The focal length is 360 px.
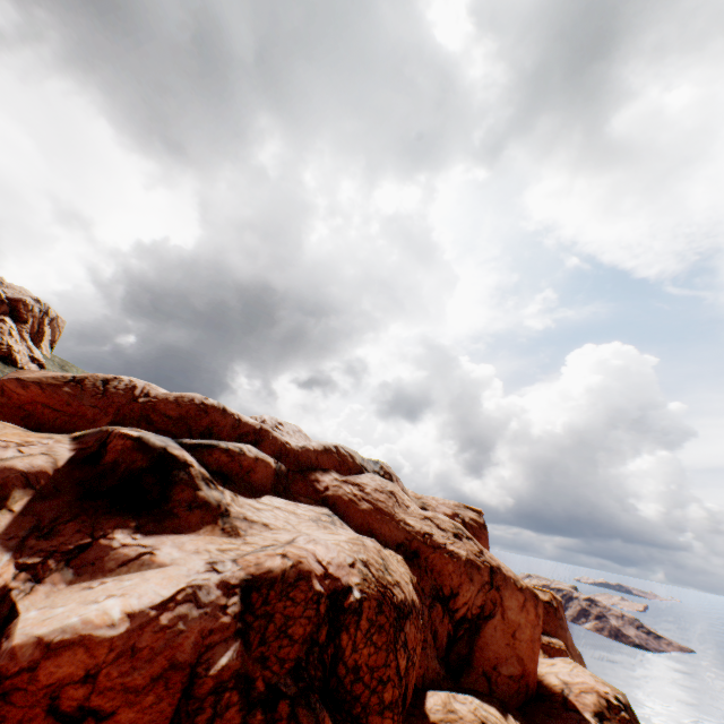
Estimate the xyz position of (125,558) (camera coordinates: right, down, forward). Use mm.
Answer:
(-10306, 8535, 15742)

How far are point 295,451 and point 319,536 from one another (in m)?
12.2

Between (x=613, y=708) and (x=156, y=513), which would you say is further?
(x=613, y=708)

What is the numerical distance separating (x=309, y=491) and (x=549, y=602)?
41.5 m

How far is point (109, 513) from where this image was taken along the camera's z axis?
18.0 meters

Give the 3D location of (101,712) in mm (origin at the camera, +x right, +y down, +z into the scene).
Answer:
(-7743, 10397, 10750)

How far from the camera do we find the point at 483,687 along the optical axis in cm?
2717

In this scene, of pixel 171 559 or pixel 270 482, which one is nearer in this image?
pixel 171 559

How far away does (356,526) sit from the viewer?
27.9 m

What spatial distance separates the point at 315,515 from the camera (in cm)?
2527

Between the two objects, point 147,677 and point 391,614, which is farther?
point 391,614

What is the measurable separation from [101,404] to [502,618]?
3564 cm

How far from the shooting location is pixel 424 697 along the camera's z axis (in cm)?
1877

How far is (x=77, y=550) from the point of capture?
1559 centimetres

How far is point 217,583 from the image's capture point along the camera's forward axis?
47.6ft

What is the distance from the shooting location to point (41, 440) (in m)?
20.8

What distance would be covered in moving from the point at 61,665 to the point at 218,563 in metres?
6.06

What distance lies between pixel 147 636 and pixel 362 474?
76.5 ft

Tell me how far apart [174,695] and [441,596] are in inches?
782

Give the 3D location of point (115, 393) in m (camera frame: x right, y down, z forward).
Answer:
(-18.98, 2.40, 27.92)

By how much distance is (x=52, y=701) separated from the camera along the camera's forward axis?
1031cm

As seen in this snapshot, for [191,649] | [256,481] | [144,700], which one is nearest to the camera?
[144,700]

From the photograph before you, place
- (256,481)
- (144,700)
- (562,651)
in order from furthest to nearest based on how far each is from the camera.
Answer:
(562,651) > (256,481) > (144,700)
